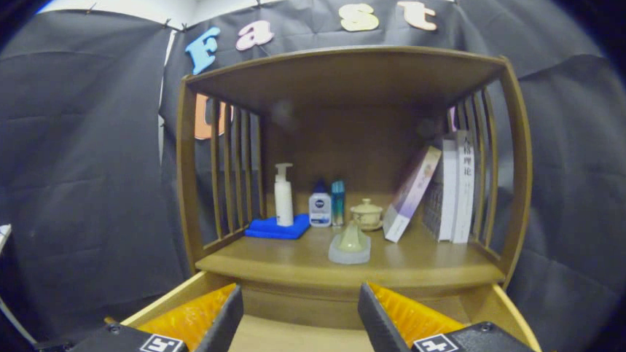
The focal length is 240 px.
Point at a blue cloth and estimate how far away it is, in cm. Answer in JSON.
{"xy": [263, 229], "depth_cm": 55.9}
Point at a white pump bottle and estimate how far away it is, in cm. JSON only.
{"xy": [283, 185], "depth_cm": 59.9}
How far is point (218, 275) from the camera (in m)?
0.42
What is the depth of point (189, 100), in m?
0.38
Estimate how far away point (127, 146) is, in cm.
87.6
